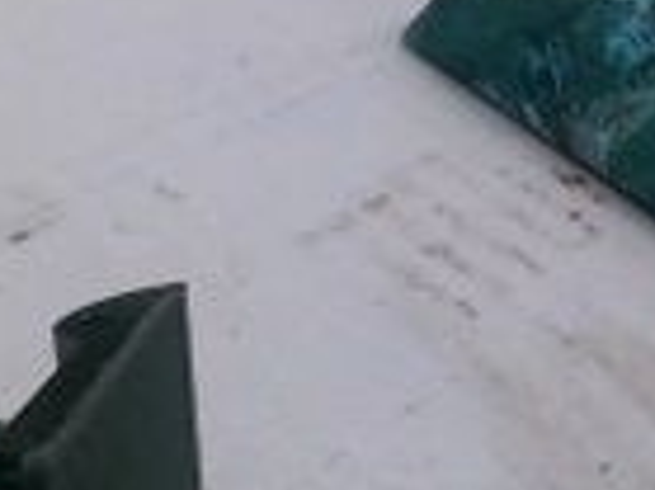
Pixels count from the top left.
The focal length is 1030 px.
Between the surface at (252, 280) and the surface at (129, 110), the one that comes first in depth is the surface at (252, 280).
From where the picture was taken, the surface at (402, 73) is about 27.1 centimetres away.
The z-distance from the camera to the surface at (110, 181) is 22.5 centimetres.
Of the surface at (417, 101) and the surface at (266, 445), the camera is farther from the surface at (417, 101).
Relative to the camera, the surface at (308, 233) sits at a depth of 21.8 centimetres.
As the crow flies, the surface at (129, 110) to the surface at (417, 101) is 7.0 centimetres.
Straight-line distance, the surface at (402, 73) to the surface at (266, 445): 12.7 centimetres.
